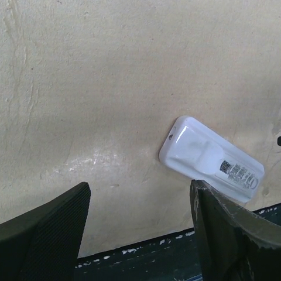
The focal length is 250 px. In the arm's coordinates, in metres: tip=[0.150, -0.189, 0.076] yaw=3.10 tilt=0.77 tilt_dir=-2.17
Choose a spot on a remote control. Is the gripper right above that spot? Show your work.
Remote control: at (212, 159)
Where the gripper would land: (108, 156)
Gap right in the picture ≈ 0.091 m
Gap up in the picture ≈ -0.007 m
Picture right, in the arm's axes = (cos(yaw), sin(yaw)) = (cos(3.10), sin(3.10)) = (-0.999, 0.042)
Picture up, in the arm's axes = (-sin(yaw), cos(yaw)) = (-0.042, -0.999)
Move = gap right * picture right + gap up * picture up = 0.091 * (-0.999, 0.042) + (-0.007) * (-0.042, -0.999) = (-0.091, 0.011) m
Goal = tip + move = (0.150, -0.189) + (-0.091, 0.011) = (0.059, -0.178) m
Length of the move = sqrt((-0.091)^2 + 0.011^2) = 0.092 m
Lined up (within 0.02 m)? 0.092 >= 0.02, so no
